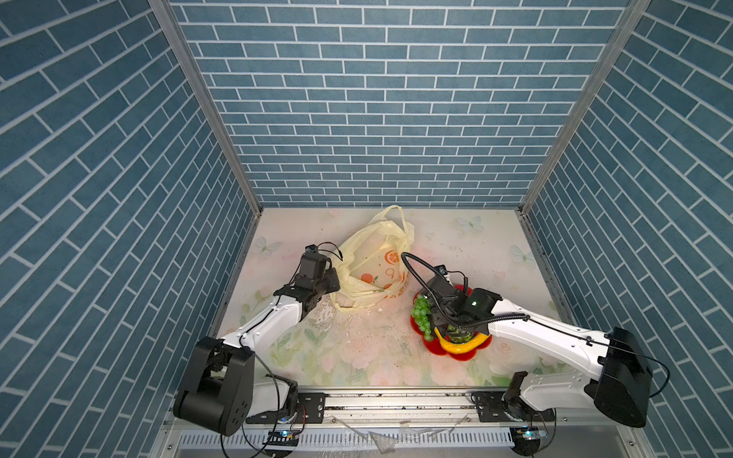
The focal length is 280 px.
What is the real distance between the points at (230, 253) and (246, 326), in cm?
65.7
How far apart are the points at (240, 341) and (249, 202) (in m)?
0.881
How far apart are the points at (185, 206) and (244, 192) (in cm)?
37.0
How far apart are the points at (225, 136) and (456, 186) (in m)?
0.894
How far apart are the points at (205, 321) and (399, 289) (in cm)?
63.6
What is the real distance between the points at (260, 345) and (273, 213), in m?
0.841
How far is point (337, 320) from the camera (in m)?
0.915
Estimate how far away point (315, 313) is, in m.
0.928
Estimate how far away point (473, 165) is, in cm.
110.6
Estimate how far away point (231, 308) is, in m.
0.945
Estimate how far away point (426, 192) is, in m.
1.211
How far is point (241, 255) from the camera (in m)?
1.139
